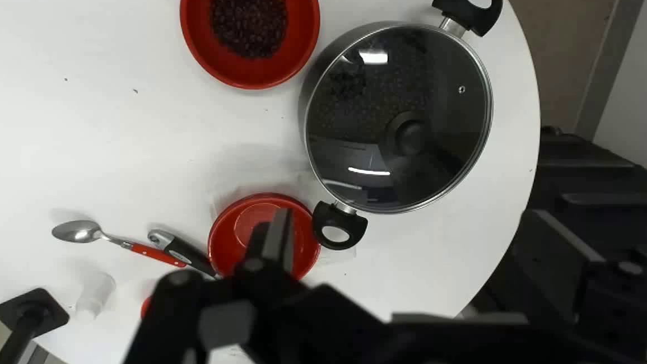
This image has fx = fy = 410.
Between point (586, 189) and point (525, 9), the one that lies farther from the camera is point (525, 9).
Point (253, 159) is at a depth of 23.9 inches.
Between point (303, 299) and point (62, 127), the one lying at greater depth is point (62, 127).
In camera coordinates, point (187, 113) has a depth of 22.2 inches.
